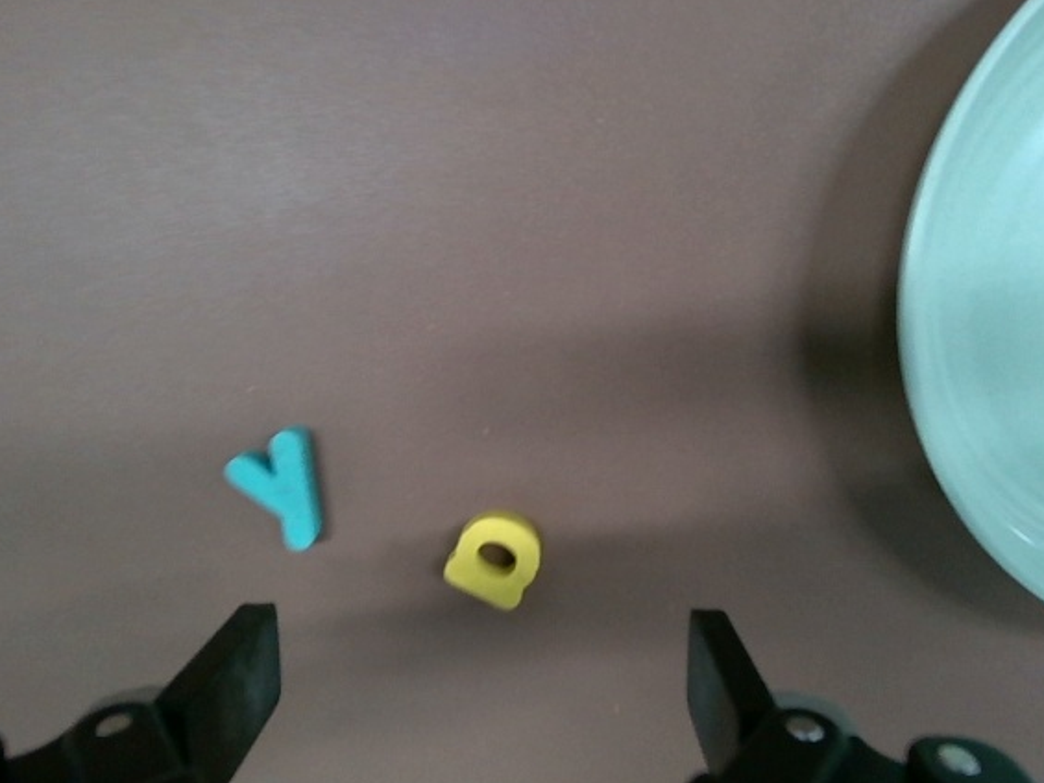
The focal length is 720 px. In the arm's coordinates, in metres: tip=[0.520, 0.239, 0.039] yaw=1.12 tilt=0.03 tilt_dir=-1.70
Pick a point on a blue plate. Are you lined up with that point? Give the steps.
Blue plate: pixel (1009, 298)
Spot straight below the gripper: (501, 553)
Gap right in the image: about 0.140 m
Gap up in the image: about 0.072 m
Image right, in the arm's axes = (cos(yaw), sin(yaw)) = (cos(1.12), sin(1.12)) = (0.436, 0.900)
Image up, in the arm's axes = (-sin(yaw), cos(yaw)) = (-0.900, 0.436)
Move = gap right * image right + gap up * image up = 0.140 * (0.436, 0.900) + 0.072 * (-0.900, 0.436) = (-0.004, 0.157) m
Target = tip + move = (0.520, 0.239) + (-0.004, 0.157) = (0.516, 0.396) m
Length of the move = sqrt((-0.004)^2 + 0.157^2) = 0.157 m
Lined up (within 0.02 m)? 0.157 >= 0.02, so no
